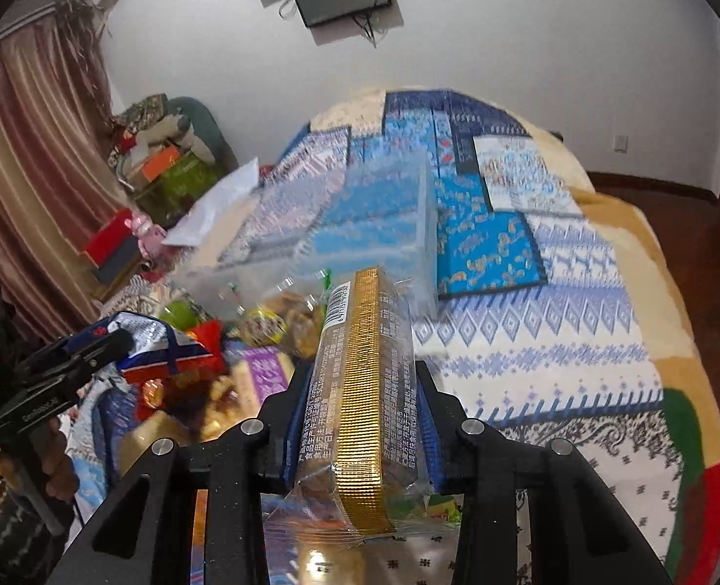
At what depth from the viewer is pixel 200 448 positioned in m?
0.07

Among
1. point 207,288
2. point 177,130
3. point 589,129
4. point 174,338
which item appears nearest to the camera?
point 174,338

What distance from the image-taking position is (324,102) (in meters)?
1.27

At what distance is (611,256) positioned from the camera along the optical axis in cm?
20.7

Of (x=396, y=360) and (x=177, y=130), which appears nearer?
(x=396, y=360)

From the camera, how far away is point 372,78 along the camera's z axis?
1136mm

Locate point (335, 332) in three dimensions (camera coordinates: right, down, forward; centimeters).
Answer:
(-0.9, 1.5, 11.2)

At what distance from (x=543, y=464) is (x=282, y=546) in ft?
0.55

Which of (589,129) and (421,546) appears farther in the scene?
(589,129)

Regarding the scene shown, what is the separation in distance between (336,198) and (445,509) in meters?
0.40

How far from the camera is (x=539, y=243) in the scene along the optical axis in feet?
0.79

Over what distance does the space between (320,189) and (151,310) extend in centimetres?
53.6

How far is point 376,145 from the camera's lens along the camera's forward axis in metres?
0.51

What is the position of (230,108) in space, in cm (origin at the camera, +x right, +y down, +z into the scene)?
(-72.0, -103.4, 135.6)

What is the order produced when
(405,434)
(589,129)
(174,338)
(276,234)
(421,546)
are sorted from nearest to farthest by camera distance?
(405,434)
(421,546)
(174,338)
(276,234)
(589,129)

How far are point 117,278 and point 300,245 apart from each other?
1.05 meters

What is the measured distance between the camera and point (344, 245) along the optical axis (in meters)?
0.34

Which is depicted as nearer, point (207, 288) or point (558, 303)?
point (558, 303)

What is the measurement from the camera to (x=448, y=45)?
92.9 centimetres

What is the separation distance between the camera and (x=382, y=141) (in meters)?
0.51

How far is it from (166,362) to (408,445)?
0.20m

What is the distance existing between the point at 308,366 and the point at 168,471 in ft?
0.21

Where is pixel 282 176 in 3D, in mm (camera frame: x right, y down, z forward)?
(-151, -228, 550)
